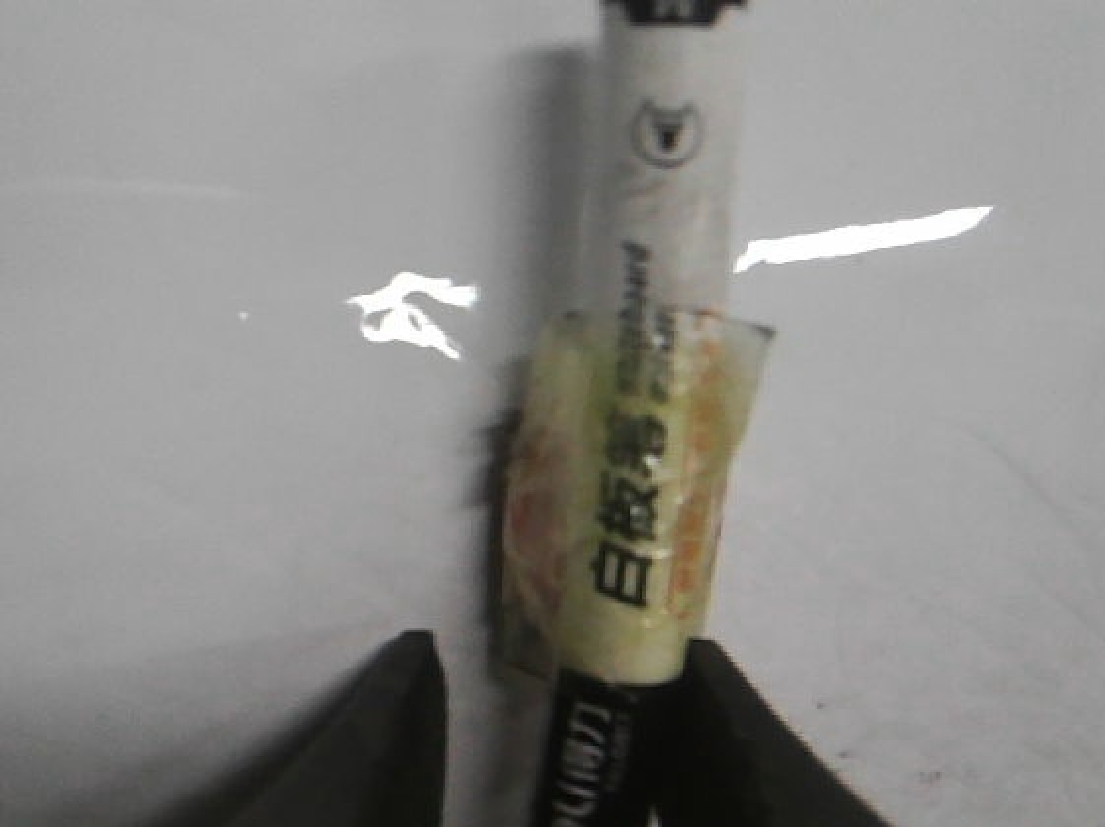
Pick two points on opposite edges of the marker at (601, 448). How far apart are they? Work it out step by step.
True span ≈ 2.3 cm
Edge pixels: (519, 432), (726, 473)
Span in pixels = √((726 − 519)² + (473 − 432)²) = 211 px
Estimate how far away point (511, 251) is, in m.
0.112
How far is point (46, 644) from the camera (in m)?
0.105
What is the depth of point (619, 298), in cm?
9.1
